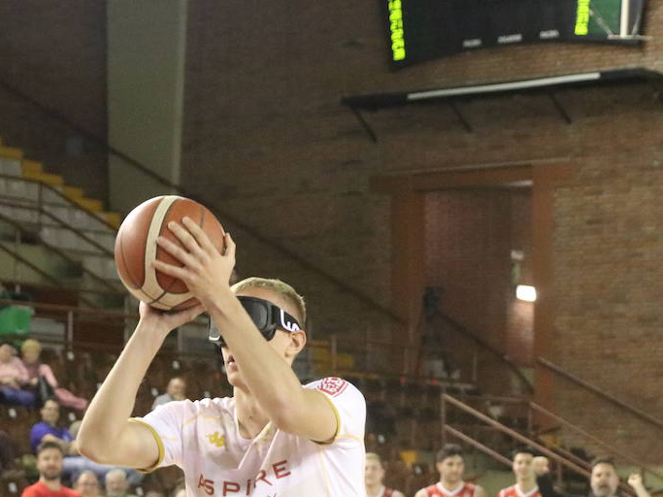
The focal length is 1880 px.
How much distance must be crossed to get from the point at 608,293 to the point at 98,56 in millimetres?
7741

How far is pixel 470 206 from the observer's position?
1062 inches

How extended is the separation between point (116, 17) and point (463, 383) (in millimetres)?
6618

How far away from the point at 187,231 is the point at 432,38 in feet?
61.1

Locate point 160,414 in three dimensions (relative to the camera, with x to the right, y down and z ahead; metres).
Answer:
(-0.41, 0.40, 4.55)

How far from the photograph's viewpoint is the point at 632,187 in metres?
21.5

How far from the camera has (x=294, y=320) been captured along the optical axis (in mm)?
4487

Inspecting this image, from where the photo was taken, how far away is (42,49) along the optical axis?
2541cm

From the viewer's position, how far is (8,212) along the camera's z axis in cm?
2336

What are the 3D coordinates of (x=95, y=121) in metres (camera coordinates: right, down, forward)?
(-3.15, -1.69, 25.06)

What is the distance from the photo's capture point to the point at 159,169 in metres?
24.6

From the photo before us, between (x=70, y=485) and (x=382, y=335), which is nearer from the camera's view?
(x=70, y=485)

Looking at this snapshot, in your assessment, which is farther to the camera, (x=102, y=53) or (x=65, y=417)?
(x=102, y=53)

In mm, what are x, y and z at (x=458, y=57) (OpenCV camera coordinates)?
(1509, -2262, 22323)

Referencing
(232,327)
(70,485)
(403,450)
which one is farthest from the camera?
(403,450)

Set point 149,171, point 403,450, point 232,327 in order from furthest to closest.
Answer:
point 149,171 → point 403,450 → point 232,327

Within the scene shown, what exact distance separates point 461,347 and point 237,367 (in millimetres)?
20769

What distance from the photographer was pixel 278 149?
23943mm

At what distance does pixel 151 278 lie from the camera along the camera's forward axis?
4.00 meters

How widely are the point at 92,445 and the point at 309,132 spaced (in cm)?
1953

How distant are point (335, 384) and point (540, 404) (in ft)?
57.7

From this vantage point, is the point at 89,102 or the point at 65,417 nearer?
the point at 65,417

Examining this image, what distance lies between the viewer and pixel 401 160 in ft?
75.9
